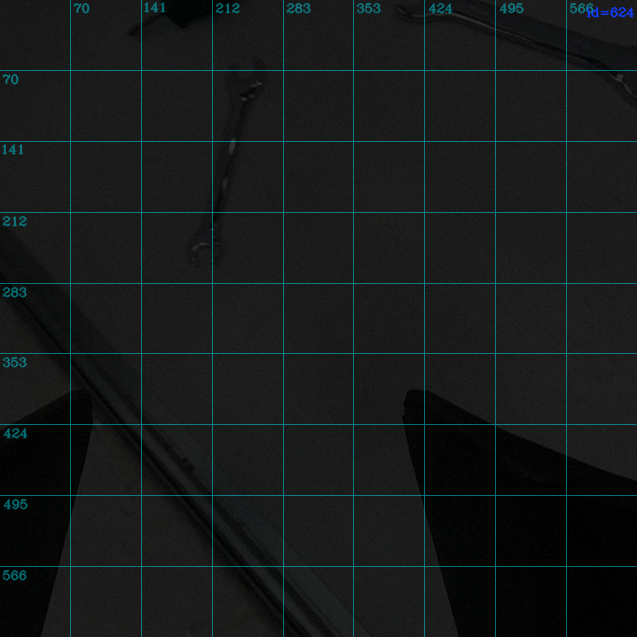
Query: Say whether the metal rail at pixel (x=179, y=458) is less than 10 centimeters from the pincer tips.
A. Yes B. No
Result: B. No
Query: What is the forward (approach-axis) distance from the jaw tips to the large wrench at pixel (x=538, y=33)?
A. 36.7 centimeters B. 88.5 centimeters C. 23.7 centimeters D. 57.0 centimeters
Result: C. 23.7 centimeters
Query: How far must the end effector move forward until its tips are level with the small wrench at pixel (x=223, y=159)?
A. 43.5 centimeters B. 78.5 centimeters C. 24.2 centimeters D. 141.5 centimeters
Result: C. 24.2 centimeters
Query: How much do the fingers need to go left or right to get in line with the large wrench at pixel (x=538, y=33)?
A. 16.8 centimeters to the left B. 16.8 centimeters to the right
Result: B. 16.8 centimeters to the right
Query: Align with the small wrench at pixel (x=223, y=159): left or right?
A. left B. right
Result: A. left
